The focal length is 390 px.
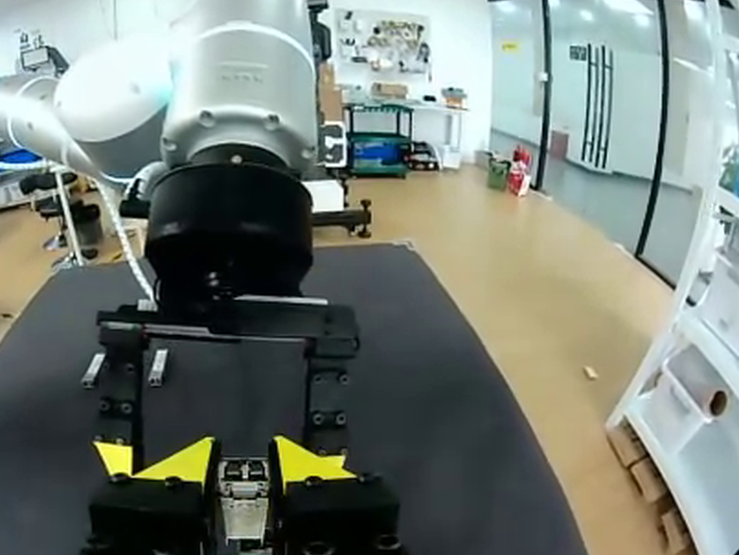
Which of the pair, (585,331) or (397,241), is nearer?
(585,331)

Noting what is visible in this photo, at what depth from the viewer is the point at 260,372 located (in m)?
0.403

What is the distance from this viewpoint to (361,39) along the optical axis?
11.085 feet

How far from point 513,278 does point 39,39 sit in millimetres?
4718

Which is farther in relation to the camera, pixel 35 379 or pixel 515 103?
pixel 515 103

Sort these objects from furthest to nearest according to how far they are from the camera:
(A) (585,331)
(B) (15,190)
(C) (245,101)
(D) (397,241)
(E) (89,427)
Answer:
(B) (15,190) → (D) (397,241) → (A) (585,331) → (E) (89,427) → (C) (245,101)

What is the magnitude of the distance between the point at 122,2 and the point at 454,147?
3800 mm

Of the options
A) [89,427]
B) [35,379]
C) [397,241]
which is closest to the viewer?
[89,427]

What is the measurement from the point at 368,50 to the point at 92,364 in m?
3.929

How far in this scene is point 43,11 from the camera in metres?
2.182

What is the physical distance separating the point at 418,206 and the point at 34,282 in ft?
9.380

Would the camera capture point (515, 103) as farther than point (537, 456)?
Yes

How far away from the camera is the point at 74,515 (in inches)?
8.25

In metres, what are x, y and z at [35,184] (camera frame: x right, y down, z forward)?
(-2.031, -0.652, 1.724)

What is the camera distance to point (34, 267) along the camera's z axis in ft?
6.404

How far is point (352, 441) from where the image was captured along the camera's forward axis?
0.340m

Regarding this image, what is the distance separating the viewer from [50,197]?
1795 mm

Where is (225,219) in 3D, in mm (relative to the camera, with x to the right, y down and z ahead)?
(-51, -21, 131)

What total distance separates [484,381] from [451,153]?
13.319 ft

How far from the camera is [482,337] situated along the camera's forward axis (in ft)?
5.573

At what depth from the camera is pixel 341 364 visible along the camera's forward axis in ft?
0.655

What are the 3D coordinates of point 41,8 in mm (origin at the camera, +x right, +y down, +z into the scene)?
(-2989, -2946, 2151)

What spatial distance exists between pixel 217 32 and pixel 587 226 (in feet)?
11.911
